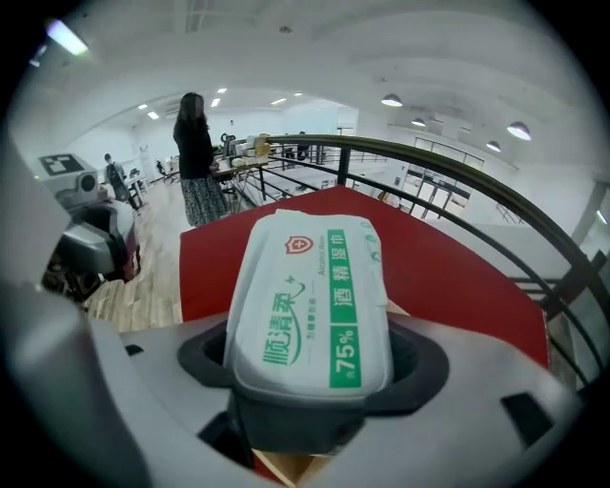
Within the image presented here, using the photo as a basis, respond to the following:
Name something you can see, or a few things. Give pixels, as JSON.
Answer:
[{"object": "black railing", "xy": [458, 175]}]

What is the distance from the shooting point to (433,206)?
57.4 cm

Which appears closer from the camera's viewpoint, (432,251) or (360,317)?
(360,317)

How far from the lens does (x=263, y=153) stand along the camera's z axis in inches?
56.33

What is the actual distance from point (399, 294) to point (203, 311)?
1.319 ft

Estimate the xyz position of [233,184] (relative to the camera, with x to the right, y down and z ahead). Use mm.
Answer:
(-1617, -1227, 2880)

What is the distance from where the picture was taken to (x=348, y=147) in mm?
758

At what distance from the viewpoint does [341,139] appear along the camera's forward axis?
0.77 meters

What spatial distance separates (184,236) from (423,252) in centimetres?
77.9

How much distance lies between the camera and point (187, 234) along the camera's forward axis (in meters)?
0.41

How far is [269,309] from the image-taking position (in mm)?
71

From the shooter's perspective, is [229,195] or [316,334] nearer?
[316,334]

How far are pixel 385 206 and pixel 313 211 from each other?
35.5 cm

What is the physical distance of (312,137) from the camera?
951 millimetres

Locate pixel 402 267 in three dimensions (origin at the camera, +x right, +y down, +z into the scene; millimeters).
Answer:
(250, 73, 328)

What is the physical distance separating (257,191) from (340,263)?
266.6 centimetres

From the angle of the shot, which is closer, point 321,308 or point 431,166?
point 321,308

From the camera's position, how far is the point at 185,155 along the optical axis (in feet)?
3.53
